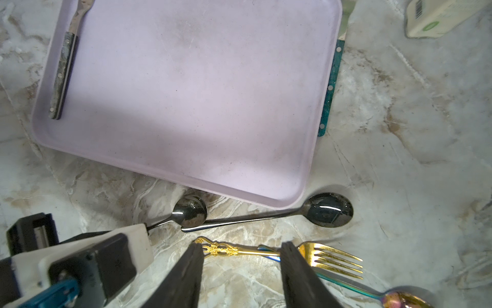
(1) How much reach is still needed along the approach axis to get level with the lilac tray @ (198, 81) in mm? Answer in JSON.
Solution: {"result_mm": 187}
(2) Sideways and up-down adjustment to point the claw at the lilac tray in mm? Answer in JSON. Use signs: + is right and down.
Solution: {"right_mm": -62, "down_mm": -64}
(3) How far across, left or right, is the gold fork from the jaws in mm? Answer in JSON. Positive means right.
Solution: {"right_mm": 87}
(4) Looking at this photo, what's the depth of the gold fork in mm? Answer in JSON.
Solution: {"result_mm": 215}
(5) How far in front of the end effector tip, along its axis, is the black spoon @ (327, 209) in mm? Answer in JSON.
Solution: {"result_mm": 92}
(6) Please say if the black spoon @ (327, 209) is on the left or right of the tool. Answer in JSON.
Solution: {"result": "right"}
